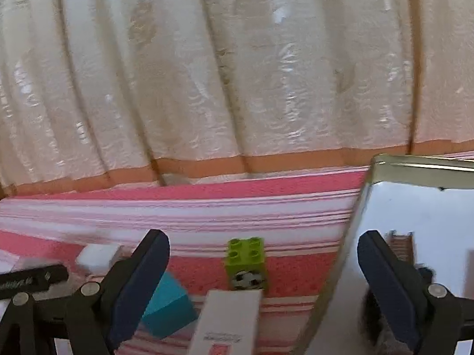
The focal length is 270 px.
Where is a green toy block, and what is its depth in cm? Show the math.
Location: (245, 266)
Opposite edges: (224, 266), (265, 262)
Size in pixels = sqrt((265 - 224)^2 + (266 - 262)^2) = 41 px
Actual size ≈ 3.1 cm
Distance from the camera = focal length * actual size / size in pixels = 270 * 3.1 / 41 = 20.4 cm
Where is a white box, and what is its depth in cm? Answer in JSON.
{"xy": [220, 354], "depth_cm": 13.3}
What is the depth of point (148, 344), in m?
0.161
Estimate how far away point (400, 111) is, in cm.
37.9
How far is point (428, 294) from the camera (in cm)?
6.5
